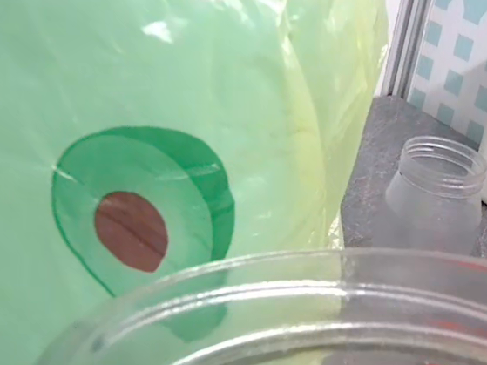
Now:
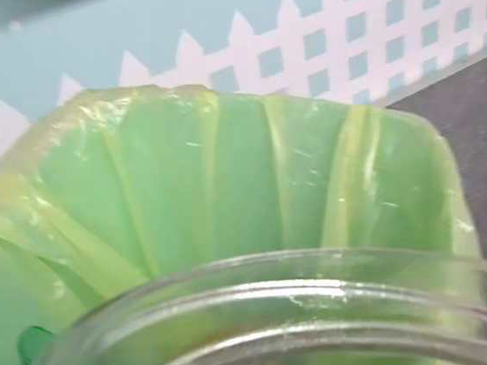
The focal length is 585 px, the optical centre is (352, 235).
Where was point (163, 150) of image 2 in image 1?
out of view
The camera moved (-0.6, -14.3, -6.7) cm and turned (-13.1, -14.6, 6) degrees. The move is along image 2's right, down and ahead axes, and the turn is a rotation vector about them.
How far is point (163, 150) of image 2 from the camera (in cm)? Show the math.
Match in image 1: out of view, so can't triangulate
Depth ≈ 32.3 cm
